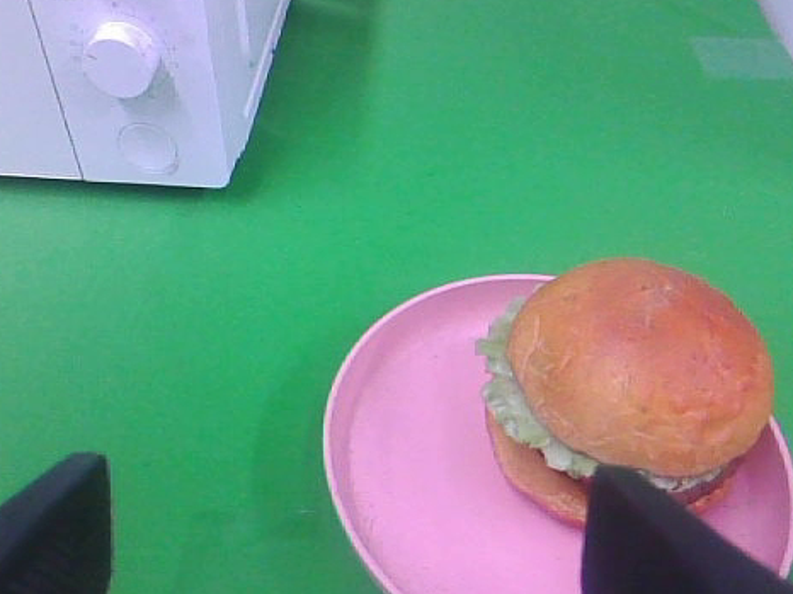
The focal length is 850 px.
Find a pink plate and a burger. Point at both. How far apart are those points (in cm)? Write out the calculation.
Pink plate: pixel (407, 501), depth ≈ 39.1 cm
Burger: pixel (637, 370), depth ≈ 32.4 cm
Offset in the image plane ≈ 10.6 cm
Depth offset = 39.1 - 32.4 = 6.7 cm
Distance = √(offset in the image plane² + depth offset²) = √(10.6² + 6.7²) = 12.5 cm
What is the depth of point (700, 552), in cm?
9.5
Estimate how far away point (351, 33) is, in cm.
67.3
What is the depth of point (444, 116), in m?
0.599
